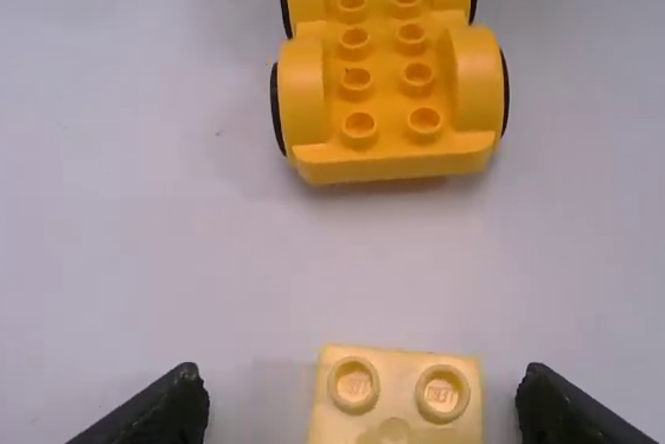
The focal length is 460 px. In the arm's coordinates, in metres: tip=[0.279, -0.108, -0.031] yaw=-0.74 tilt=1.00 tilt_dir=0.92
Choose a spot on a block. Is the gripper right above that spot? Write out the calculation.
Block: at (396, 418)
Spot straight below the gripper: (359, 389)
Gap right in the image ≈ 0.008 m
Gap up in the image ≈ -0.007 m
Image right, in the arm's axes = (cos(yaw), sin(yaw)) = (cos(-0.74), sin(-0.74)) = (0.738, -0.674)
Image up, in the arm's axes = (-sin(yaw), cos(yaw)) = (0.674, 0.738)
Move = gap right × image right + gap up × image up = 0.008 × (0.738, -0.674) + (-0.007) × (0.674, 0.738) = (0.001, -0.011) m
Target = tip + move = (0.279, -0.108) + (0.001, -0.011) = (0.280, -0.119) m
Length of the move = √(0.001² + (-0.011)²) = 0.011 m
Lined up (within 0.02 m)? 0.011 < 0.02, so yes
